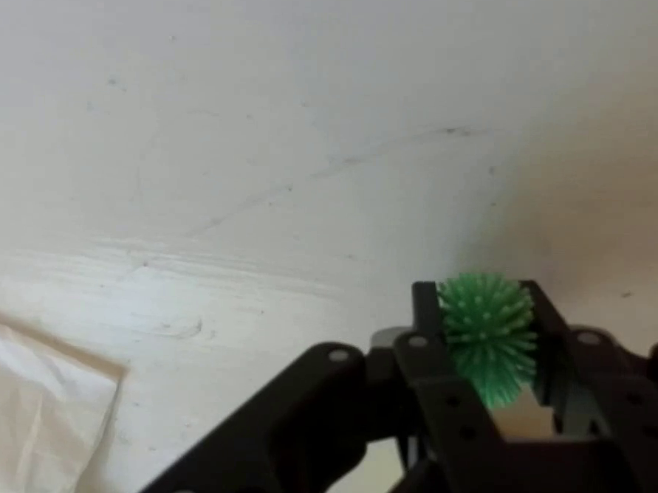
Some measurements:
Please report the distance between the lens and the spiky green toy at (489, 347).
A: 14.4 cm
B: 31.1 cm
A
closer to camera: the surface at (458, 235) or the surface at (428, 289)?
A: the surface at (458, 235)
B: the surface at (428, 289)
B
How far off is the surface at (282, 230) from whoever took this picture?
A: 19.3 cm
B: 30.2 cm
A
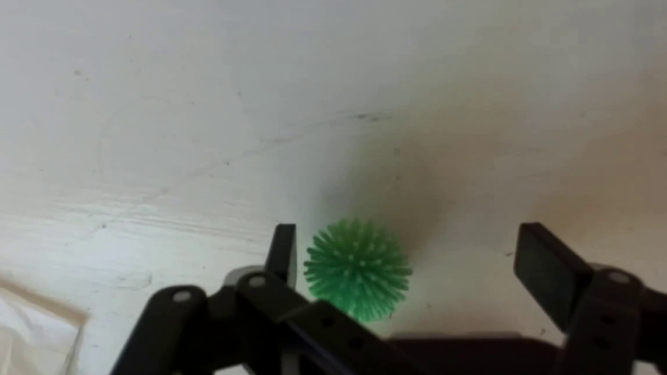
Please report the distance between the lens and the surface at (608, 51).
A: 15.9 cm
B: 8.7 cm
C: 29.3 cm
A
How far off is the white countertop at (156, 116) from whoever took this picture?
A: 8.0 cm
B: 17.2 cm
C: 79.6 cm
D: 37.0 cm
B
